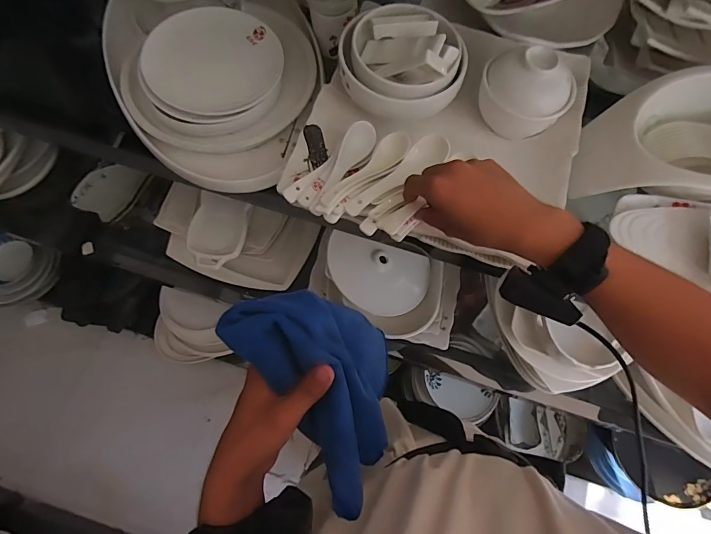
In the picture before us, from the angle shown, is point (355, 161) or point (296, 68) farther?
point (296, 68)

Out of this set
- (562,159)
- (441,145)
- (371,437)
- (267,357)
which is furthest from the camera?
(562,159)

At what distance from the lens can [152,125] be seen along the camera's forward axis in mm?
530

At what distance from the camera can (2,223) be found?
3.026ft

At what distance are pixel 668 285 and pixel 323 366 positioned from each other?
0.910ft

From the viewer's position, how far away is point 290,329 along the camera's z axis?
286mm

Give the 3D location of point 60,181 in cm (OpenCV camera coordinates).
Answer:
(-72.9, -21.0, 102.3)

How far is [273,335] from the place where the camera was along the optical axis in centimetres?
28.7

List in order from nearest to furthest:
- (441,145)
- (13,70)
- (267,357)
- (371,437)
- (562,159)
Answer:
(267,357) → (371,437) → (441,145) → (562,159) → (13,70)

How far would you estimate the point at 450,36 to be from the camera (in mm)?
475

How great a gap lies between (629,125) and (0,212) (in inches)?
47.22

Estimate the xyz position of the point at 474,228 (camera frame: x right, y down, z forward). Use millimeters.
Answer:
(104, -33, 349)

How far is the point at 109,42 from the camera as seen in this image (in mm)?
570

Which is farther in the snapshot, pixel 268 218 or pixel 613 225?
pixel 268 218

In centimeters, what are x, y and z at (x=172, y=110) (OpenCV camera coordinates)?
(-22.5, -19.2, 50.7)

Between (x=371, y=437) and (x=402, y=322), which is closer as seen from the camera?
(x=371, y=437)

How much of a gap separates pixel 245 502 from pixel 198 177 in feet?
1.24

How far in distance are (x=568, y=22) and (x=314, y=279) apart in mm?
601

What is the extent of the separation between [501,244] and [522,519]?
0.20 meters

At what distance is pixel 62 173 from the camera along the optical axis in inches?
40.23

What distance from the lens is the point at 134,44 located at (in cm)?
57.8

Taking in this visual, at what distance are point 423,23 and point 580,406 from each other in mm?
805

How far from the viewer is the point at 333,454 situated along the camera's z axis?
326mm
